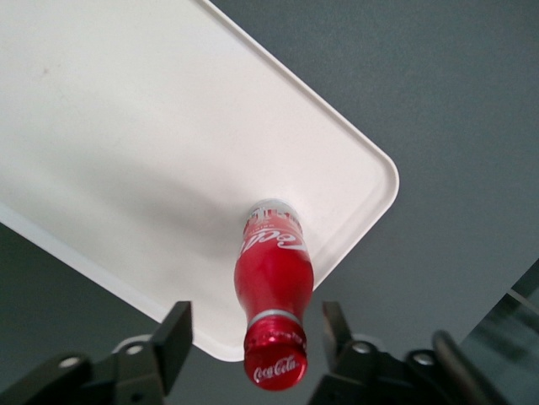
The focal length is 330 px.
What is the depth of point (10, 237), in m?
0.29
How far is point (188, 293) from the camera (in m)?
0.32
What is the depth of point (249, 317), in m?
0.17
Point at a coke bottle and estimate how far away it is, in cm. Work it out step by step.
Position in the image: (274, 288)
Opposite edges: (237, 298), (310, 298)
Apparent span = 310 − 237 = 73 px
Physical span ≈ 4.2 cm
Depth = focal length × physical span / apparent span = 330 × 4.2 / 73 = 19.0 cm
